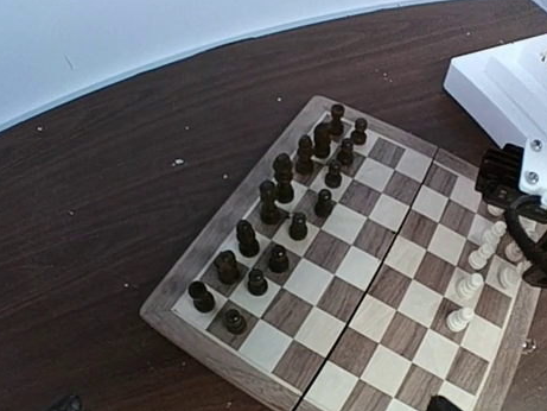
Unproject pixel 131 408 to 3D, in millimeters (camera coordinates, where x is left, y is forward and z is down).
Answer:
(114, 280, 163)

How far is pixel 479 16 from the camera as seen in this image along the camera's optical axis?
1.876ft

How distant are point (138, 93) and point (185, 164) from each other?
144 millimetres

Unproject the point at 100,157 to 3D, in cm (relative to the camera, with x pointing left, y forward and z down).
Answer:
(19.5, 42.0, -5.5)

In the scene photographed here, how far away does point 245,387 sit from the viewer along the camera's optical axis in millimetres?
267

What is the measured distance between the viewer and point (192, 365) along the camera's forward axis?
0.984 feet

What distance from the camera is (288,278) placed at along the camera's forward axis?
31.2 cm

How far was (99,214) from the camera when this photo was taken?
37.9 centimetres

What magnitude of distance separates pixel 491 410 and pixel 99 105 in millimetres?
532

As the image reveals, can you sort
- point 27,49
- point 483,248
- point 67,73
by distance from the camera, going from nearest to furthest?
point 483,248 → point 27,49 → point 67,73

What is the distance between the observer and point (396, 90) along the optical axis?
1.515ft

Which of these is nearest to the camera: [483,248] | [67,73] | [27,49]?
[483,248]

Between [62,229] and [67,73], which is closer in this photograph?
[62,229]

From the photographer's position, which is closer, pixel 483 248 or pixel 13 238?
pixel 483 248

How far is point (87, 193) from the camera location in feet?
1.290

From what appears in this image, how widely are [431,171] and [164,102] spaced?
12.34 inches

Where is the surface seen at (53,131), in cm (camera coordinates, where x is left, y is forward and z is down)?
(27.7, 44.8, -9.6)

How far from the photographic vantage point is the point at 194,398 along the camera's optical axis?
285 millimetres

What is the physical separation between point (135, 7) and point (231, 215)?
12.44 inches

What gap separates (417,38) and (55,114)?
515mm

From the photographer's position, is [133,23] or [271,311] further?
[133,23]

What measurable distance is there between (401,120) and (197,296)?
0.988 feet

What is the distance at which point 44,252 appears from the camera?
35.7 centimetres
